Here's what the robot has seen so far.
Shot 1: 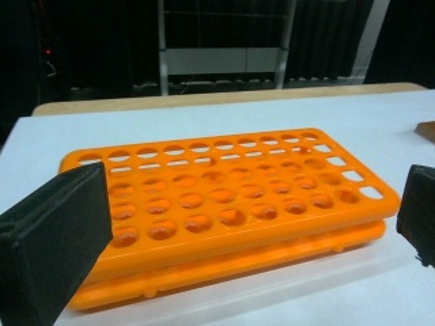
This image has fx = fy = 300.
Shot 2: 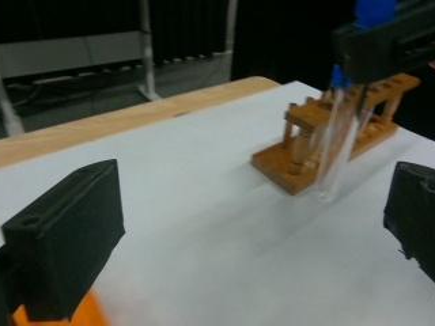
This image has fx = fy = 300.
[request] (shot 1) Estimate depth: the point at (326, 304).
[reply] It's roughly 195 millimetres from the lens.
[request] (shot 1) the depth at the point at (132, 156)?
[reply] Roughly 246 millimetres from the viewpoint.
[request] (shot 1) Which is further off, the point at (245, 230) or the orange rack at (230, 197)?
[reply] The orange rack at (230, 197) is farther.
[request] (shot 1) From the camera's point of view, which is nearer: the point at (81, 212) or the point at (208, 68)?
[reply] The point at (81, 212) is closest.
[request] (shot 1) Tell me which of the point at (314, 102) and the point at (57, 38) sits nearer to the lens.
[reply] The point at (314, 102) is nearer the lens.
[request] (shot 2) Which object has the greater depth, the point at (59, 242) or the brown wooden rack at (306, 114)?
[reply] The brown wooden rack at (306, 114) is further away.
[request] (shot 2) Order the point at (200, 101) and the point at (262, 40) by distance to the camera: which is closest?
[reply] That would be the point at (200, 101).
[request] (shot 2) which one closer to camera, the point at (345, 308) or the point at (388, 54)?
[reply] Should be the point at (388, 54).
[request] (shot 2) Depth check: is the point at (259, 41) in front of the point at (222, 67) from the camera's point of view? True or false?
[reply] True
